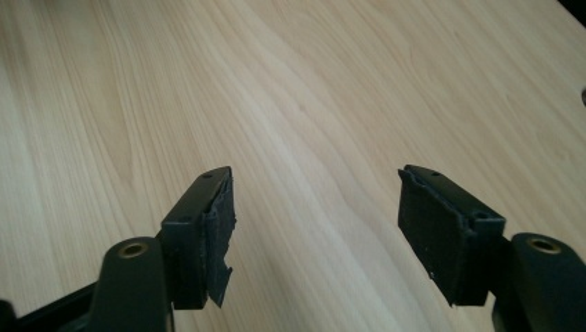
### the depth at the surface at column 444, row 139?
About 8.7 inches.

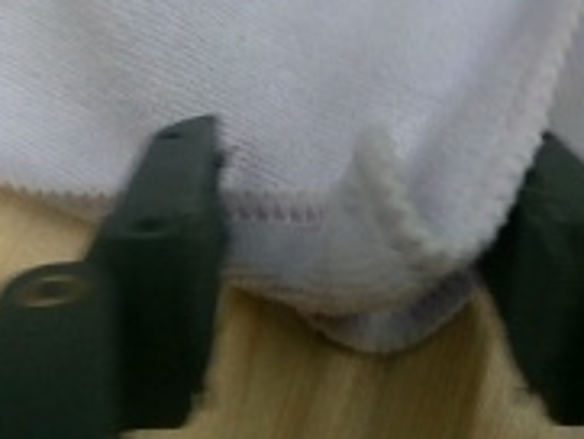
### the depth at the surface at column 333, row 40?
About 4.5 inches.

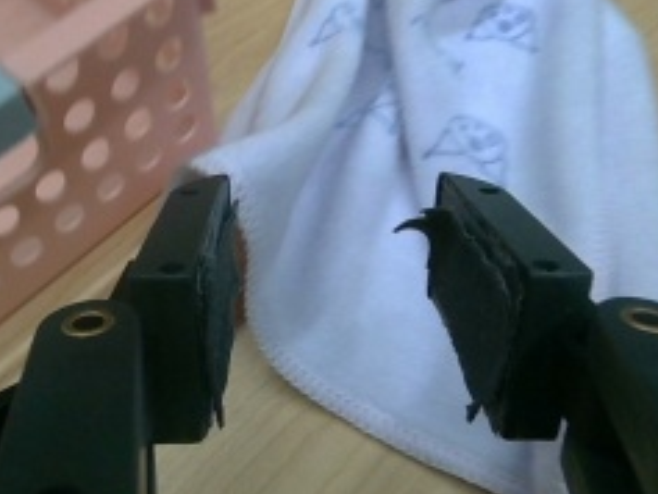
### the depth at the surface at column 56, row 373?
About 2.5 inches.

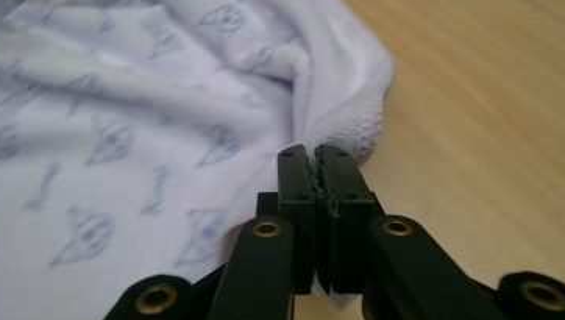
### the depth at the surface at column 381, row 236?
About 2.6 inches.

